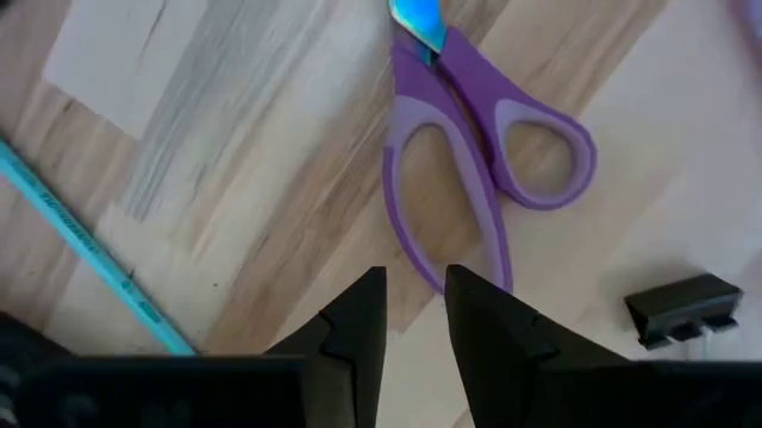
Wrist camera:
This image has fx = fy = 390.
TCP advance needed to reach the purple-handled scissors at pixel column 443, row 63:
45 millimetres
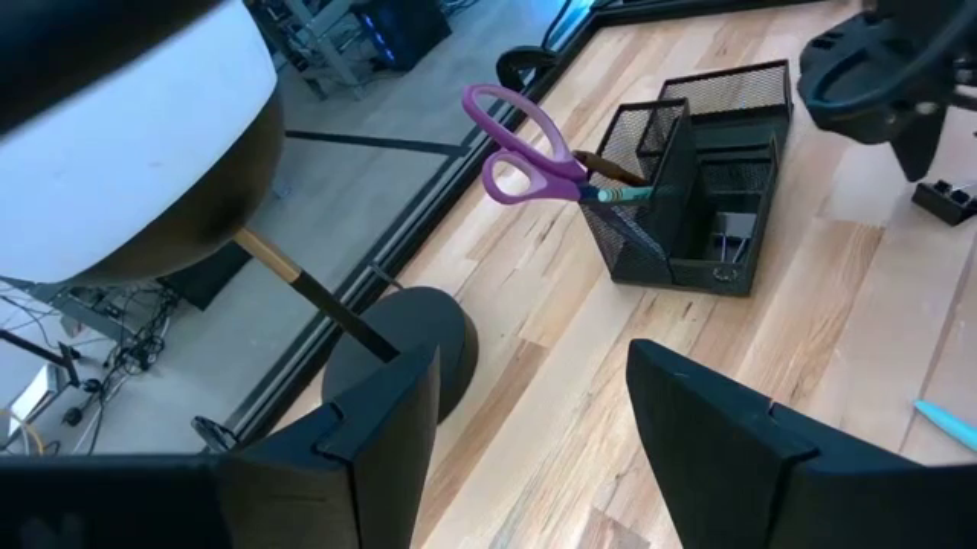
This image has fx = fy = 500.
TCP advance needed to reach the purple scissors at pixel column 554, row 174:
237 millimetres
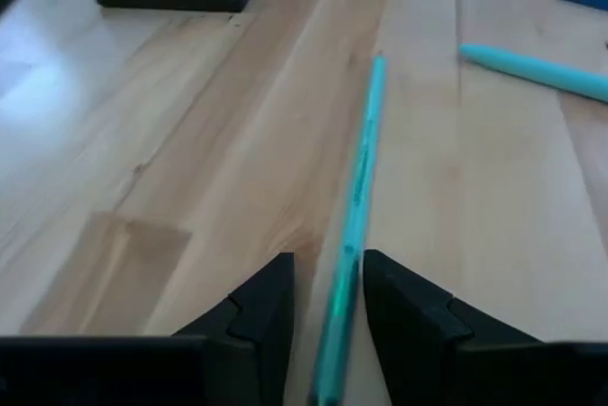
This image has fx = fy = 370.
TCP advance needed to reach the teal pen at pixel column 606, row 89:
59 millimetres
